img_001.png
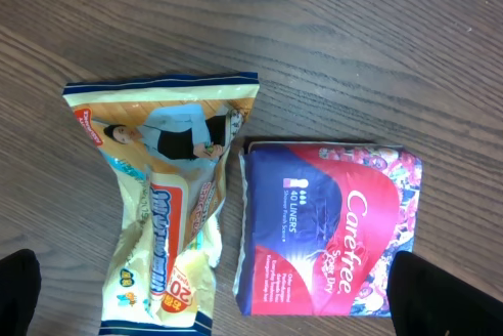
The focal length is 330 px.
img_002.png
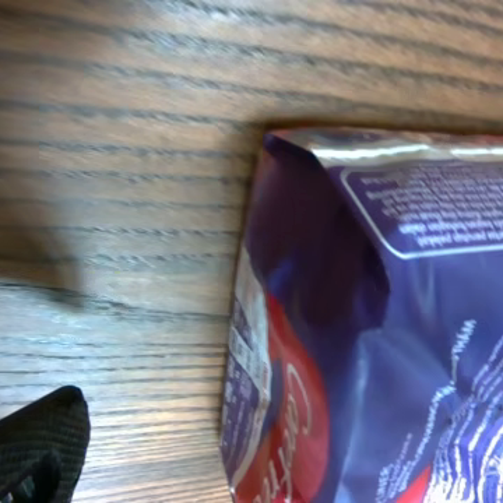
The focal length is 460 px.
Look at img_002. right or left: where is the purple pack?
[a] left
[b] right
b
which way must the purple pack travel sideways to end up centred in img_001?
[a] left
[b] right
a
